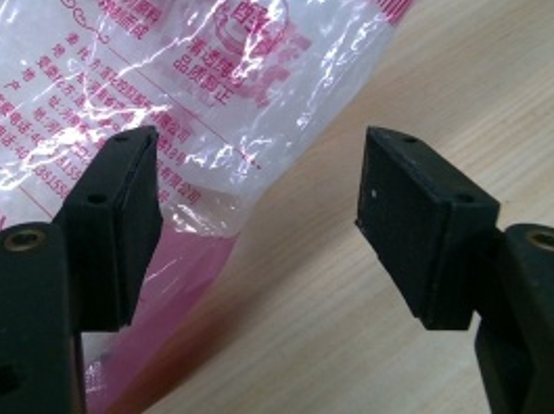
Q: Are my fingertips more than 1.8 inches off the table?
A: no
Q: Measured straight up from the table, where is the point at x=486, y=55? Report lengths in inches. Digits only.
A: 0.0
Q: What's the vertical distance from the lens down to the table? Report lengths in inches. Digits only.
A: 5.2
